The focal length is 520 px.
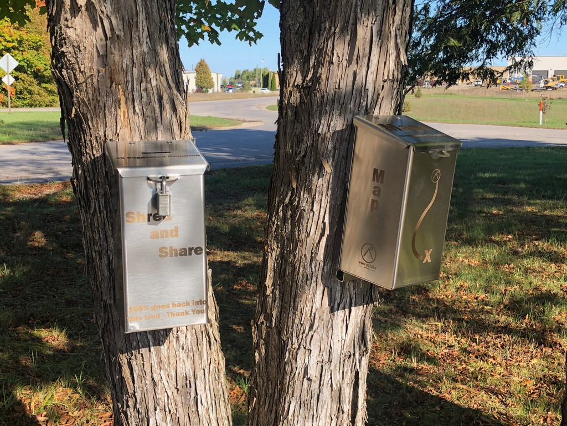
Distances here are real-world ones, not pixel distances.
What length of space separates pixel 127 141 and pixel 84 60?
27 centimetres

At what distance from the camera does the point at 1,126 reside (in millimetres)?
16875

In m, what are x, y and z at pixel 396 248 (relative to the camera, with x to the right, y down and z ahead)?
(0.35, 0.11, 1.62)

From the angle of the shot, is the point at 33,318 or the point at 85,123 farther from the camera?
the point at 33,318

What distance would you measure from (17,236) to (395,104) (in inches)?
194

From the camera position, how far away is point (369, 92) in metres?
1.72

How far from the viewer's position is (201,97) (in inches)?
1832

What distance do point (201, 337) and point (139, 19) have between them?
1061 millimetres

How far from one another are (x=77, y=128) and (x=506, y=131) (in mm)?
21636

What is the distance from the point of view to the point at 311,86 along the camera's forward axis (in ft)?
5.69

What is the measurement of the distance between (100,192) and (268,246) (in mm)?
629

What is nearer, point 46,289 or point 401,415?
point 401,415

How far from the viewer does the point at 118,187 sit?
147cm

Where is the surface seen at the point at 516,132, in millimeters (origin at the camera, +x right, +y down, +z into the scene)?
(8991, -3082, 20062)

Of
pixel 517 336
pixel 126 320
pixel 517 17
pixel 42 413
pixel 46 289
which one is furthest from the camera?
pixel 517 17

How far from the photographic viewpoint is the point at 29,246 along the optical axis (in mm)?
5289

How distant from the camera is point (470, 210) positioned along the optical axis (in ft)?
22.2

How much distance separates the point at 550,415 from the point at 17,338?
11.1 ft

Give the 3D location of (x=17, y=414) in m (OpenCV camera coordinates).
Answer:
(-1.43, 1.08, 2.79)

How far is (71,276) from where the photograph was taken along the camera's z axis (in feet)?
15.6

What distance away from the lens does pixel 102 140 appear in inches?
65.4

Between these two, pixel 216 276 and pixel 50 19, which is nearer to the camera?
pixel 50 19

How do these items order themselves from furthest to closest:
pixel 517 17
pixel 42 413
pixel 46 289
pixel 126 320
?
pixel 517 17
pixel 46 289
pixel 42 413
pixel 126 320
